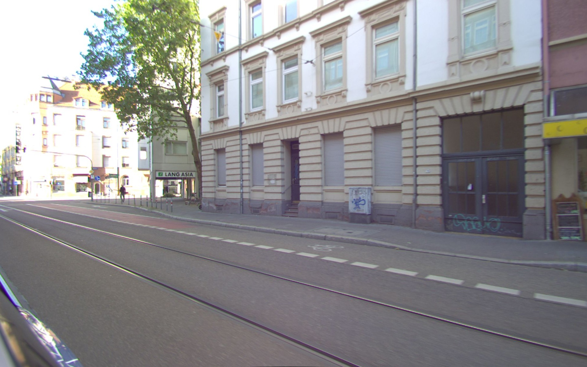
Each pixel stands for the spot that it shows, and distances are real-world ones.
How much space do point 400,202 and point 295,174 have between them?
542 centimetres

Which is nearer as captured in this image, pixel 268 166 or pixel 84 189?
pixel 268 166

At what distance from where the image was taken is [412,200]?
33.6 ft

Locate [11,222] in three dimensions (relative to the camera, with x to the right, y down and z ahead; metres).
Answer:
(-12.87, 1.82, 14.14)

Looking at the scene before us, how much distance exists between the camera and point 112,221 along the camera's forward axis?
14.2 metres

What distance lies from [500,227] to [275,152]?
361 inches

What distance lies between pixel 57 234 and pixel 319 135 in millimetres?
9888

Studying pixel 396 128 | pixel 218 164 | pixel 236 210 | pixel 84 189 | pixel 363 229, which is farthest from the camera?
pixel 84 189

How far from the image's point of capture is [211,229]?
11563 millimetres

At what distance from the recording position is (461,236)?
8705 millimetres

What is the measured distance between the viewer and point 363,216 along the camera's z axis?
1099 cm

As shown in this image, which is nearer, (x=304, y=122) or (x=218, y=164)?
(x=304, y=122)

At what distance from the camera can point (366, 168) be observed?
11.3m

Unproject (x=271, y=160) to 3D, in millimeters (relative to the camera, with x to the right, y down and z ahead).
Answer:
(-815, -1039, 14574)

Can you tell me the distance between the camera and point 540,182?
800cm

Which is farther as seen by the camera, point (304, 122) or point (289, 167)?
point (289, 167)

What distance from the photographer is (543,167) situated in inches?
312

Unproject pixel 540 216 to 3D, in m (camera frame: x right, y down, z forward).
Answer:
(6.56, 0.85, 7.95)

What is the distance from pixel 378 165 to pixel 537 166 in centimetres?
458

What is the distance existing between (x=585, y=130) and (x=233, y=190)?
13.6 metres

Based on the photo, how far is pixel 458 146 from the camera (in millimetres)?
11301

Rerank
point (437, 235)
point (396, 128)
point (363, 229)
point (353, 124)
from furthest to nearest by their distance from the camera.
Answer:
point (353, 124) → point (396, 128) → point (363, 229) → point (437, 235)

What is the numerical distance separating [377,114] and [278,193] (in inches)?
224
